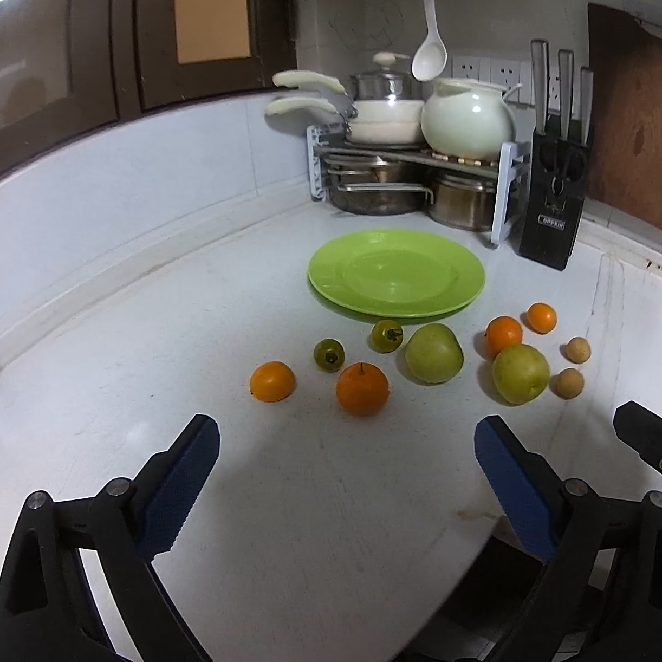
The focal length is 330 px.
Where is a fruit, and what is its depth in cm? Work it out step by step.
Location: (433, 352)
Opposite edges: (419, 329), (446, 380)
Span in the image = √((446 − 419)² + (380 − 329)²) = 58 px
Actual span ≈ 4.8 cm
Depth = focal length × actual span ÷ span in the image = 330 × 4.8 ÷ 58 = 27.3 cm
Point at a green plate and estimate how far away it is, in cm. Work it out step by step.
Location: (372, 272)
Opposite edges: (308, 273), (484, 273)
Span in the image = 484 − 308 = 176 px
Actual span ≈ 21.8 cm
Depth = focal length × actual span ÷ span in the image = 330 × 21.8 ÷ 176 = 40.9 cm
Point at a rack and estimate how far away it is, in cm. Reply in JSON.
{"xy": [324, 137], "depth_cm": 60.0}
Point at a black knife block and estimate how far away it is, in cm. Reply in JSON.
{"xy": [559, 164], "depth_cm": 34.1}
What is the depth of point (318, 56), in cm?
53.1
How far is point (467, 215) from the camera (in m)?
0.521
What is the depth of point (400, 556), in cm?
16.8
